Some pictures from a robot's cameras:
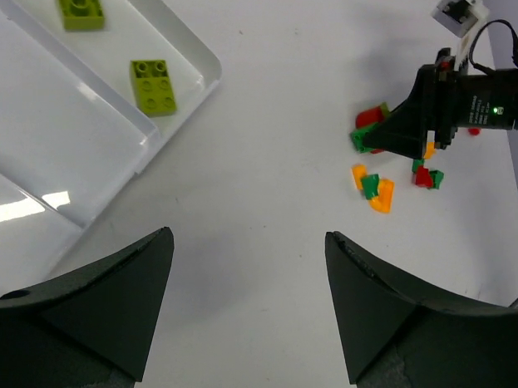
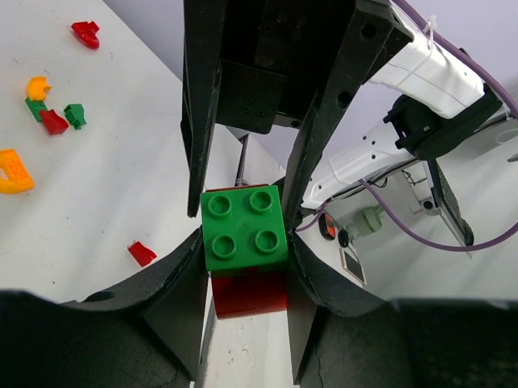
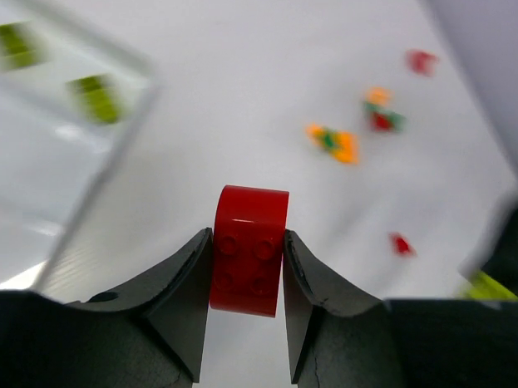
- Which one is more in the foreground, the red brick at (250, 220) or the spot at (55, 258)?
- For the red brick at (250, 220) versus the spot at (55, 258), closer to the camera is the red brick at (250, 220).
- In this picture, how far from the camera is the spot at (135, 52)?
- The spot at (135, 52) appears at a camera distance of 378 mm.
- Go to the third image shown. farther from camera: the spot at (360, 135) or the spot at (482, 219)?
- Of the spot at (360, 135) and the spot at (482, 219), the one sitting further away is the spot at (482, 219).
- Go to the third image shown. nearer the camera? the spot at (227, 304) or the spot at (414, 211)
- Between the spot at (227, 304) and the spot at (414, 211), the one closer to the camera is the spot at (227, 304).
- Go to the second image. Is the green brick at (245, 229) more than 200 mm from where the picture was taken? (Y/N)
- N
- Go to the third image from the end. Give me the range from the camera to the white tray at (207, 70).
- The range from the camera to the white tray at (207, 70) is 328 mm.
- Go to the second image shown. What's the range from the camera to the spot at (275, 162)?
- The range from the camera to the spot at (275, 162) is 921 mm.
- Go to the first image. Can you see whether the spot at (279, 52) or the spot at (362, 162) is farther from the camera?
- Out of the spot at (279, 52) and the spot at (362, 162), the one further from the camera is the spot at (362, 162).
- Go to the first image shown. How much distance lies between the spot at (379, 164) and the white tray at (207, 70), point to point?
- From the spot at (379, 164) to the white tray at (207, 70) it is 280 mm.
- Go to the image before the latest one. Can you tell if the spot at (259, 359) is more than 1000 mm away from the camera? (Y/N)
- N
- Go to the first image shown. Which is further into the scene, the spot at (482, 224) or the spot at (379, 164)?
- In terms of distance to the camera, between the spot at (482, 224) and the spot at (379, 164) the larger belongs to the spot at (482, 224).
